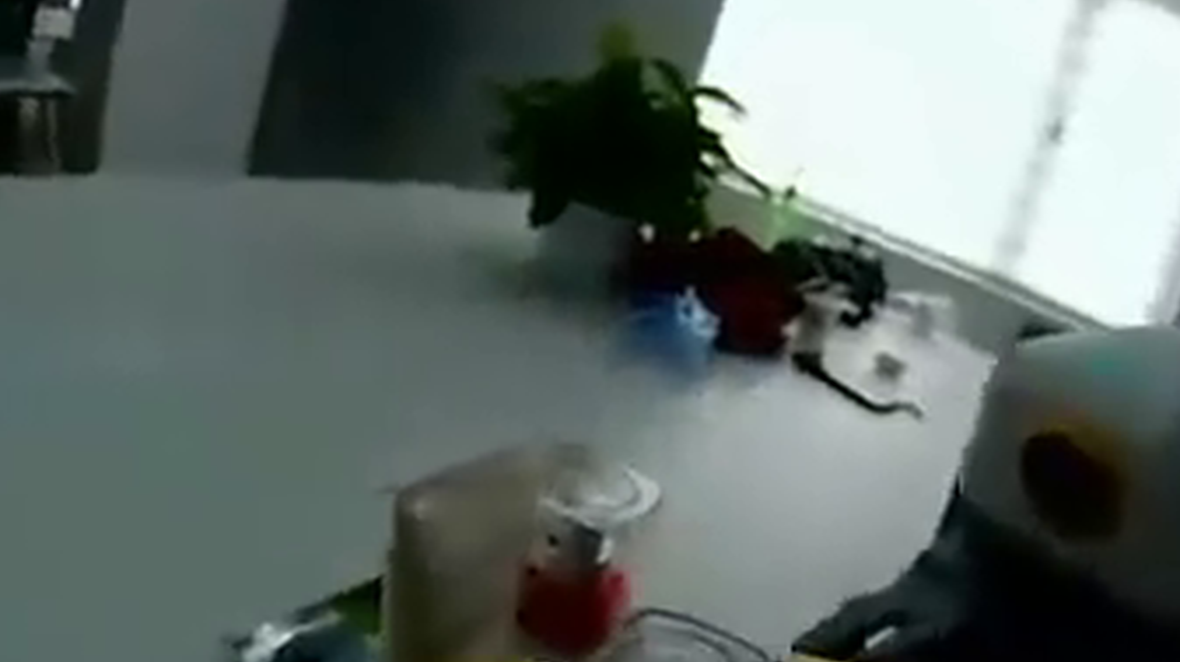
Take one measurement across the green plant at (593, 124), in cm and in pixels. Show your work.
Physical size ≈ 30.1 cm
Edges: (507, 120), (716, 132)
Size in the image = sqrt((716 - 507)^2 + (132 - 120)^2) = 209 px
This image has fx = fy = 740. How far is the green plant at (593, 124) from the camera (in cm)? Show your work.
Distance = focal length * physical size / size in the image = 740 * 30.1 / 209 = 106.6 cm
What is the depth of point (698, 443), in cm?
68.4
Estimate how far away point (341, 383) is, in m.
0.566
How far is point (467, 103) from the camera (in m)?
2.780
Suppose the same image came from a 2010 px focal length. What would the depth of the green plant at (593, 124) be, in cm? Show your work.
Distance = focal length * physical size / size in the image = 2010 * 30.1 / 209 = 289.5 cm
